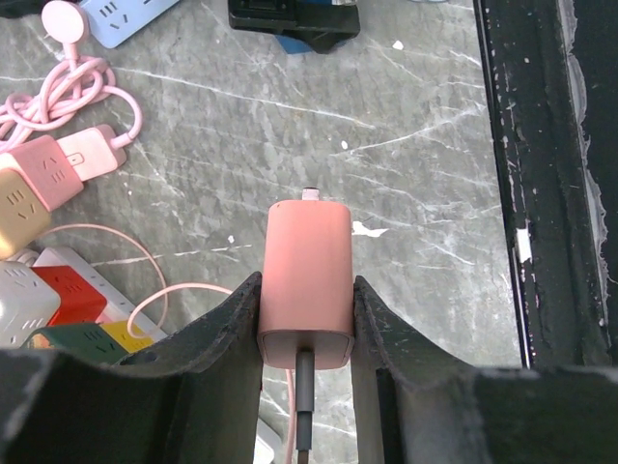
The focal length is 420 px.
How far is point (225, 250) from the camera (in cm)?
41.1
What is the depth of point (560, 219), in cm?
36.0
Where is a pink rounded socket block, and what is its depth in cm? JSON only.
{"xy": [305, 308], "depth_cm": 11.1}
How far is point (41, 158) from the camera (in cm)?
37.4
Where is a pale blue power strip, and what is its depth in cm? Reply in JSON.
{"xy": [112, 18], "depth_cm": 41.0}
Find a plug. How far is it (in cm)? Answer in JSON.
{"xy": [93, 157], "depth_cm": 40.5}
